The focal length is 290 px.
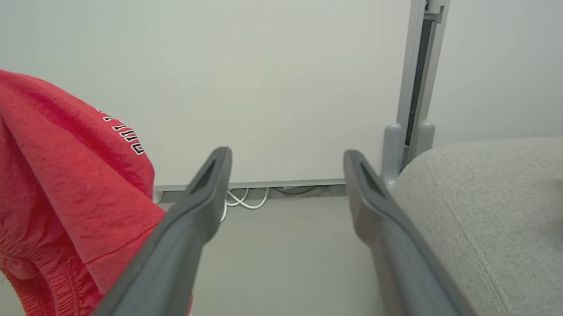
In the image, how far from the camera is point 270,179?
79.1 centimetres

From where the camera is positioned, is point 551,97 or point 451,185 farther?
point 551,97

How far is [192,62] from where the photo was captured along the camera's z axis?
2.044 feet

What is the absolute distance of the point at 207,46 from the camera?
1.974 feet

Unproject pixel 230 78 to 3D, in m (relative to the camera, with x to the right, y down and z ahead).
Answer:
(-0.116, -0.180, 0.639)

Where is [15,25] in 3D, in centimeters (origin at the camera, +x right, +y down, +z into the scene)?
(-58.4, -28.9, 59.5)

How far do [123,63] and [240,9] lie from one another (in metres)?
0.294

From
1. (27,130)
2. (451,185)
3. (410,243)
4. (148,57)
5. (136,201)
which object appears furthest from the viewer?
(148,57)

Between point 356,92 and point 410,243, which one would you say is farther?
point 356,92

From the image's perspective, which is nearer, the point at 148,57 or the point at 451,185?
the point at 451,185

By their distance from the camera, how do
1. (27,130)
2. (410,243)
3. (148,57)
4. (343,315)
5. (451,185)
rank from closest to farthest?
(410,243), (27,130), (451,185), (343,315), (148,57)

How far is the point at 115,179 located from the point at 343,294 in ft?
1.725

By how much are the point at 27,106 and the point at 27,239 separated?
9.4 centimetres

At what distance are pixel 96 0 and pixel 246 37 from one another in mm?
315

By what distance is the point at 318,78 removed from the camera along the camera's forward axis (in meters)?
0.629

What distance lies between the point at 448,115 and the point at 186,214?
735 mm

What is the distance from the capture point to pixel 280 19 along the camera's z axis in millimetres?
566

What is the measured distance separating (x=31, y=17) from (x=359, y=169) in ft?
2.649

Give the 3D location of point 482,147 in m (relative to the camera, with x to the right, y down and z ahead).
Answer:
(0.280, -0.015, 0.383)

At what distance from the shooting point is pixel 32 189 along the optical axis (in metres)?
0.191

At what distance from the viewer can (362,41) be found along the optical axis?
58.1cm

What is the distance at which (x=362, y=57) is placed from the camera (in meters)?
0.599

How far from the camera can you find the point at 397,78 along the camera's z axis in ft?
2.038
